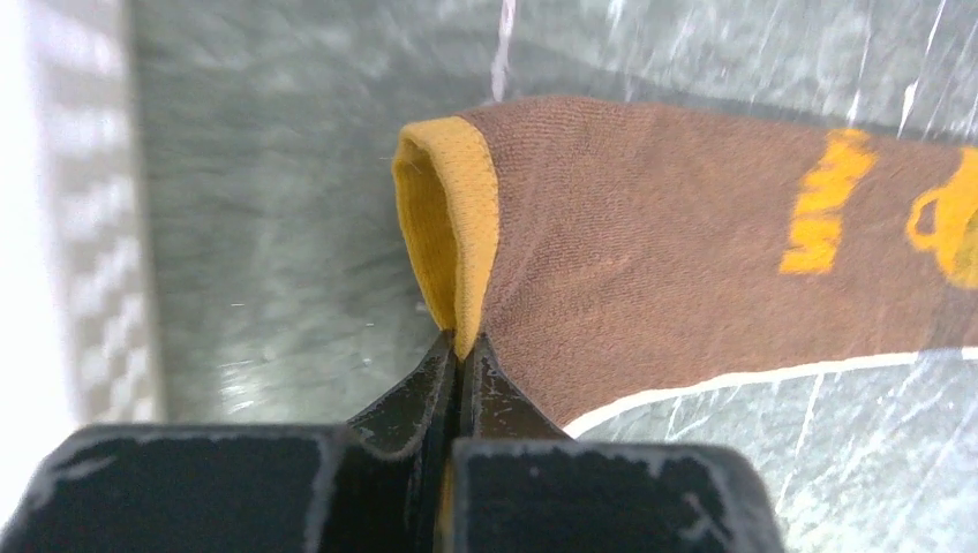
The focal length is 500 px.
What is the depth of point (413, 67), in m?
0.15
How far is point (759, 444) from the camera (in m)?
0.28
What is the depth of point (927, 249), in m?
0.28
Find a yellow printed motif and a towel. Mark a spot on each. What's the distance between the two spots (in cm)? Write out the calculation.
Yellow printed motif: at (847, 161), depth ≈ 23.9 cm
Towel: at (670, 247), depth ≈ 20.9 cm
Difference across the image ≈ 10.7 cm
Depth difference = 23.9 − 20.9 = 3.0 cm
Straight-line distance = √(difference across the image² + depth difference²) = √(10.7² + 3.0²) = 11.1 cm
